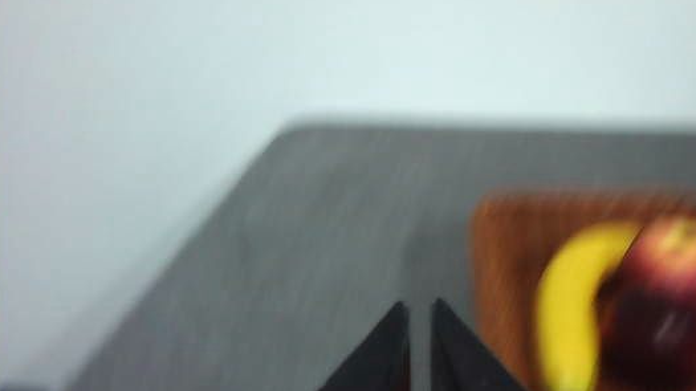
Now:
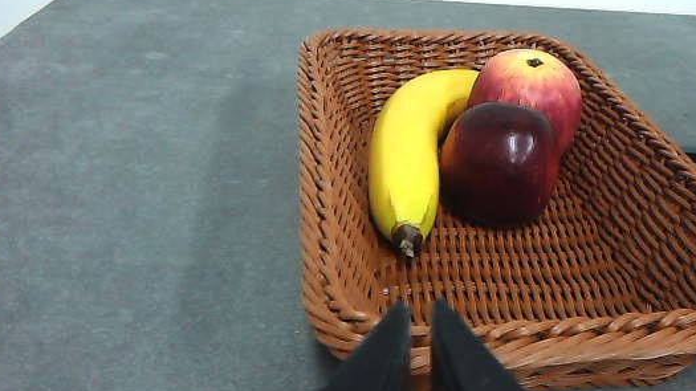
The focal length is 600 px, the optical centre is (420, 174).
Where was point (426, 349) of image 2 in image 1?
out of view
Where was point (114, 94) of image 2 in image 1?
[322, 241]
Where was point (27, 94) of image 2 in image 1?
[259, 242]
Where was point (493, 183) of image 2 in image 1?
[647, 365]
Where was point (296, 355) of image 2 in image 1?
out of view
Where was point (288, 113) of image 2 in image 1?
[459, 260]
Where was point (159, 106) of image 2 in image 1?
[357, 253]
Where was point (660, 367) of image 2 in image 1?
out of view
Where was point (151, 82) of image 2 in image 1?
[349, 228]
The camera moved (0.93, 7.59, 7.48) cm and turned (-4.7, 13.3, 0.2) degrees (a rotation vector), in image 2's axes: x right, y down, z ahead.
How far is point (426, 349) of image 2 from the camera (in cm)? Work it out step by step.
In image 1: out of view, so can't triangulate
Depth by eye: about 19.1 cm
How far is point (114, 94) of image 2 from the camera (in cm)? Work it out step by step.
In image 1: (322, 241)
Lens distortion: small
With the camera's turn undone = (322, 241) rotated by (4.7, -13.3, -0.2) degrees = (172, 195)
Shift in y = 195 - 94 = 101 px
Pixels from centre = 195 - 174 = 21 px
Depth = (focal length * move down - pixels from centre * move ahead) / shift = (600 * 7.59 - 21 * 7.48) / 101 = (4554 - 157.08) / 101 = 4396.92 / 101 = 43.5 cm
